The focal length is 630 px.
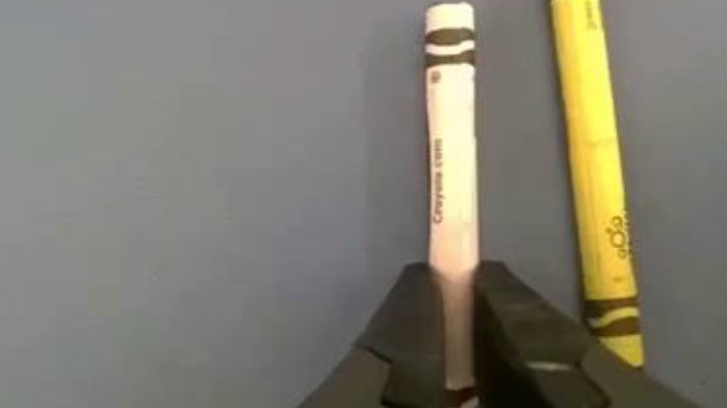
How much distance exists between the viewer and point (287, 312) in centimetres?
10.8

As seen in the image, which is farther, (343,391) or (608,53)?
(608,53)

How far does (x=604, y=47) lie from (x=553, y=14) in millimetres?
11

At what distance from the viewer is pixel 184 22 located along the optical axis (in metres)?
0.11

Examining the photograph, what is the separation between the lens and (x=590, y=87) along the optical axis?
0.348ft

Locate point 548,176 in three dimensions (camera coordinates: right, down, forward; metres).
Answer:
(0.033, -0.005, 0.111)

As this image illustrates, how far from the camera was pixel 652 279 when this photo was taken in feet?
0.36

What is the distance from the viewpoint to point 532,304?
0.284ft

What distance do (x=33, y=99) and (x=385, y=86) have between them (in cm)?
6.1

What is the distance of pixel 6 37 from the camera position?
111 millimetres

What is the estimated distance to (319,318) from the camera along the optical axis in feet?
0.35

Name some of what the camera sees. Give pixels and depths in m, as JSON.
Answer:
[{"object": "yellow crayon", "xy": [594, 142], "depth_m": 0.105}, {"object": "white crayon", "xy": [451, 142], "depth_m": 0.103}]

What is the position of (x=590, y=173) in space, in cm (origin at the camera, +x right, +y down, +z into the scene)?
(3.9, -0.5, 10.5)

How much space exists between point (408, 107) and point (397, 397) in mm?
61

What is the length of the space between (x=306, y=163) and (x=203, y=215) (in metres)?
0.02

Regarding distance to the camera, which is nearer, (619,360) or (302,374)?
(619,360)

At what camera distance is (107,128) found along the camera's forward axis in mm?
110
